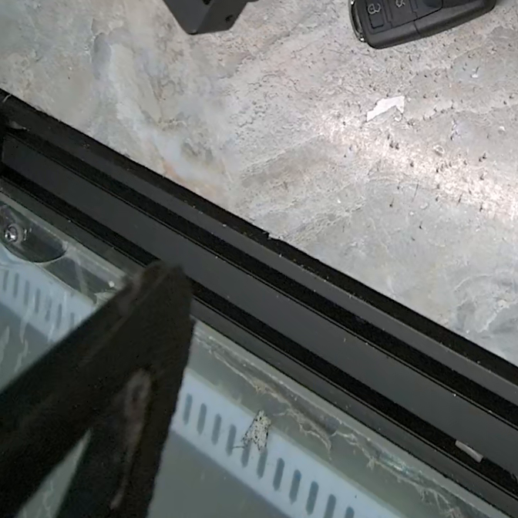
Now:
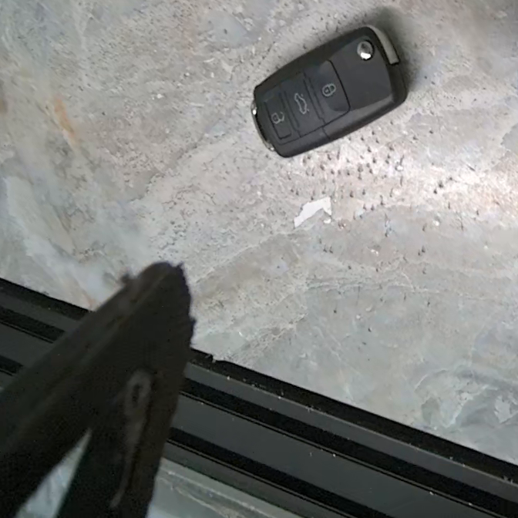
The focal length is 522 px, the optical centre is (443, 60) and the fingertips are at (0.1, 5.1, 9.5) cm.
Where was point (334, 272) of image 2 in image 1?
[396, 167]
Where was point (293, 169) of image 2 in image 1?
[375, 65]
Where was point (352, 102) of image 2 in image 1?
[446, 1]
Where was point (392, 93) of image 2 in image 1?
out of view
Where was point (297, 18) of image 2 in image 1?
out of view
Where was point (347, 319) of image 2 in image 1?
[401, 214]
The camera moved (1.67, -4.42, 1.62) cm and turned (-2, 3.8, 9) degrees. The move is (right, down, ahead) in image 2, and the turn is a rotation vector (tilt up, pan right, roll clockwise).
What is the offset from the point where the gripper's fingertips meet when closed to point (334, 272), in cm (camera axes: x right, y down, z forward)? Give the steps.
In image 1: (396, 167)
Lens distortion: small
Corrected for the turn = (396, 167) rotated by (2, -3.8, -9) degrees = (377, 158)
Shift in y = 158 - 272 = -114 px
Pixels from centre = 158 - 60 = 98 px
Depth = (focal length * move down - pixels from centre * move ahead) / shift = (522 * (-4.42) - 98 * 1.62) / (-114) = (-2307.24 - 158.76) / (-114) = -2466 / (-114) = 21.6 cm
Right of the camera ≈ -4.6 cm
Down from the camera ≈ 8.3 cm
From the fingertips = (right, down, depth) - fingertips = (-4.6, 8.3, 21.6) - (0.1, 5.1, 9.5) = (-4.7, 3.2, 12.1) cm
Would closing now pinch that exact spot? no
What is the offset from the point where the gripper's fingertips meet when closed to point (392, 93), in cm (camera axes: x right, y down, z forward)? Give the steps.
In image 1: out of view, so can't triangulate
Depth by eye ≈ 20.0 cm
Right of the camera = (x - centre x) * depth / focal length = (392 - 443) * 20.0 / 522 = -2.0 cm
Down from the camera = (y - centre y) * depth / focal length = (93 - 60) * 20.0 / 522 = 1.3 cm
From the fingertips = (right, down, depth) - fingertips = (-2.0, 1.3, 20.0) - (0.1, 5.1, 9.5) = (-2.1, -3.8, 10.5) cm
Would closing now pinch that exact spot? no
